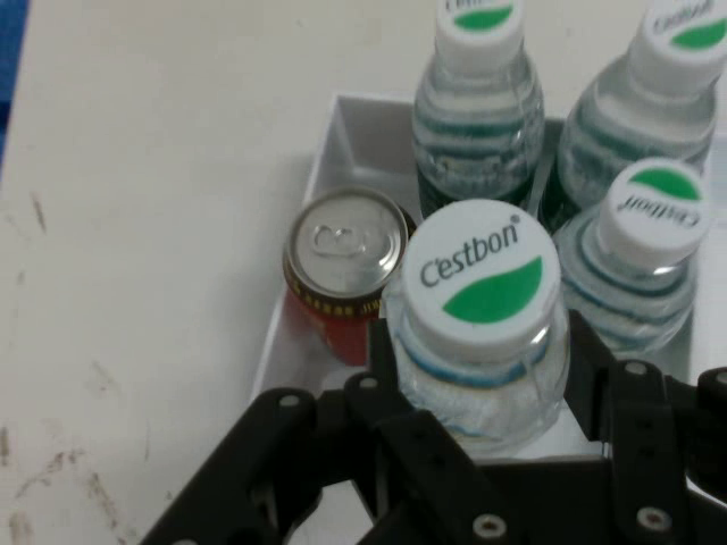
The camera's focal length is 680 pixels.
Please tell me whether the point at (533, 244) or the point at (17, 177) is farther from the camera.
point at (17, 177)
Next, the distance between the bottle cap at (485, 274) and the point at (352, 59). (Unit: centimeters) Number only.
35.6
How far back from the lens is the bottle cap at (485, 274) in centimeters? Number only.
15.4
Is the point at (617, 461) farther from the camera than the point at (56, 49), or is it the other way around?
point at (56, 49)
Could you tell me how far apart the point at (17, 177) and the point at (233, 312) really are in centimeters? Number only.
19.0
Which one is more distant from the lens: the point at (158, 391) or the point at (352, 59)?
point at (352, 59)
